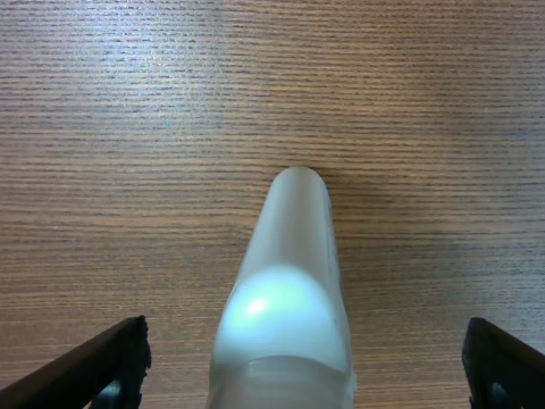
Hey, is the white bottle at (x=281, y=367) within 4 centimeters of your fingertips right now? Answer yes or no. yes
